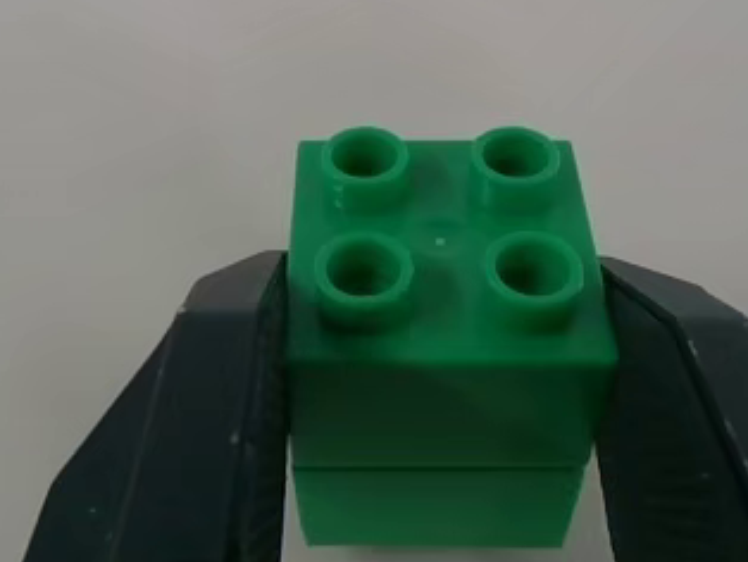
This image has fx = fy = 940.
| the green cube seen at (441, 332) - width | 30 millimetres. |
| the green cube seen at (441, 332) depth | 87 millimetres. |
